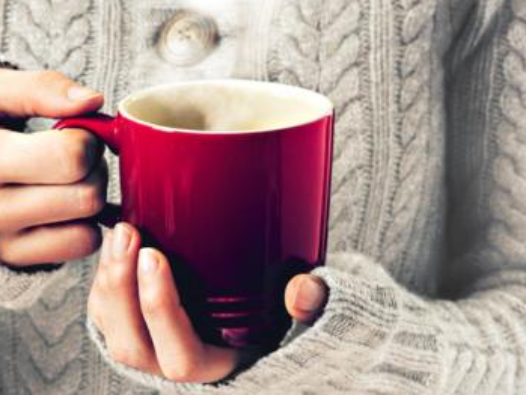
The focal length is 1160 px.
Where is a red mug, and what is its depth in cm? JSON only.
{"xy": [226, 195], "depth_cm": 43.6}
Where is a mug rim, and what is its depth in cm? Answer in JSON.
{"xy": [222, 82], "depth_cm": 48.8}
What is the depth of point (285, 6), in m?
0.622
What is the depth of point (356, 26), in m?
0.632
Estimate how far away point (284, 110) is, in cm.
49.1
